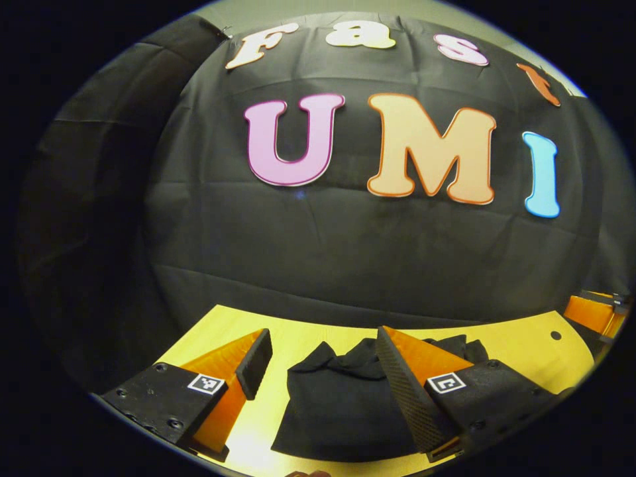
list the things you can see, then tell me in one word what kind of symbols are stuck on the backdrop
Letters
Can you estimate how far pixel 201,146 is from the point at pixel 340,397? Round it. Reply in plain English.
Around 78 centimetres, point to point.
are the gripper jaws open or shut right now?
Open
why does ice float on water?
Water expands as it freezes, so ice is less dense than liquid water.
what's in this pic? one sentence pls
A fisheye view of a two-jawed gripper with orange and black fingers over a yellow tabletop with a black cloth on it, in front of a dark backdrop with colorful cutouts.
